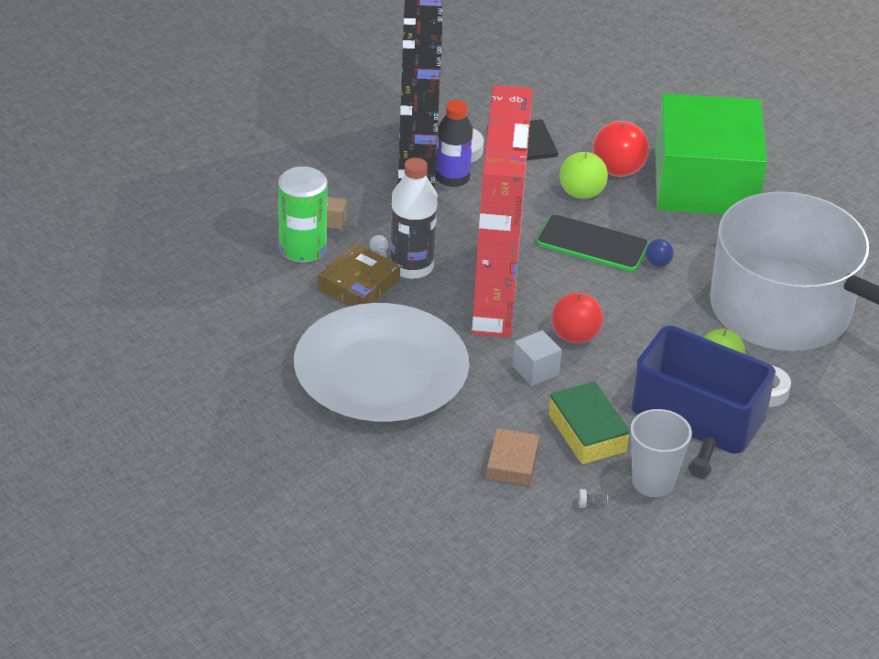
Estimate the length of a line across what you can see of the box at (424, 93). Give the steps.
Actual size ≈ 5.1 cm
Edges: (401, 92), (438, 94)
Size in pixels = √((438 - 401)² + (94 - 92)²) = 37 px
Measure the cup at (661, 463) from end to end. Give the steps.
Actual size ≈ 10.7 cm
Edges: (661, 409), (661, 496)
Size in pixels = 496 - 409 = 87 px
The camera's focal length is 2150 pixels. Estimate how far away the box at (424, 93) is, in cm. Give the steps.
Depth = focal length × actual size / size in pixels = 2150 × 5.1 / 37 = 296.4 cm
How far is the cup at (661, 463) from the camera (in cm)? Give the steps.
Depth = focal length × actual size / size in pixels = 2150 × 10.7 / 87 = 264.4 cm
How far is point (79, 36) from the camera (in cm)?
334.2
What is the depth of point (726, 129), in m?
3.06
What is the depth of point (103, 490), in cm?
261.9
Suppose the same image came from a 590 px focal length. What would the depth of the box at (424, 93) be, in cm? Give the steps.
Depth = focal length × actual size / size in pixels = 590 × 5.1 / 37 = 81.3 cm
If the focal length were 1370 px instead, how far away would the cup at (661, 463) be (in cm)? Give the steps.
Depth = focal length × actual size / size in pixels = 1370 × 10.7 / 87 = 168.5 cm
